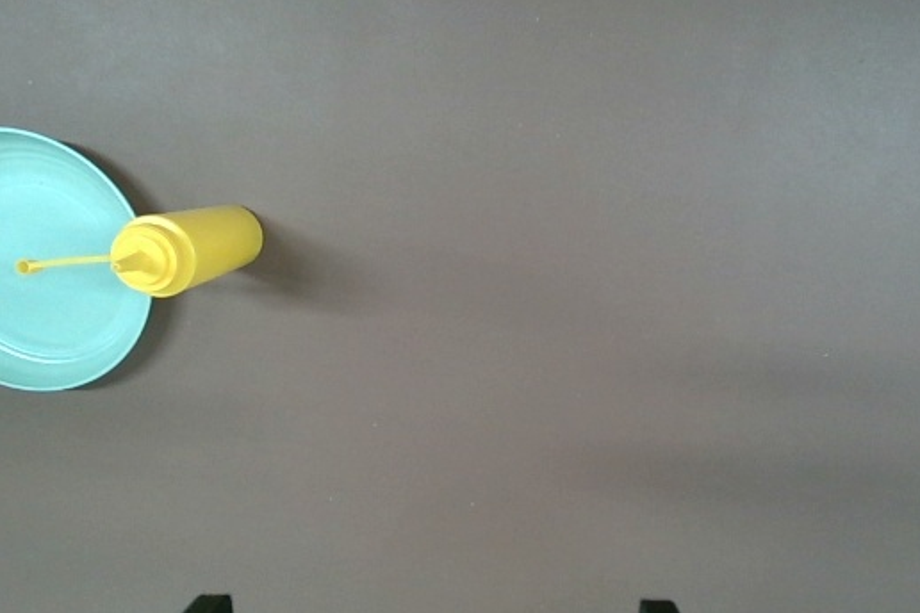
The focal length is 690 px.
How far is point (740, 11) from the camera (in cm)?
48.4
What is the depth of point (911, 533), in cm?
59.1
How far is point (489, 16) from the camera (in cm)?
48.6
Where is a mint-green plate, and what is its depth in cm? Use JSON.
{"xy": [2, 195], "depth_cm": 52.1}
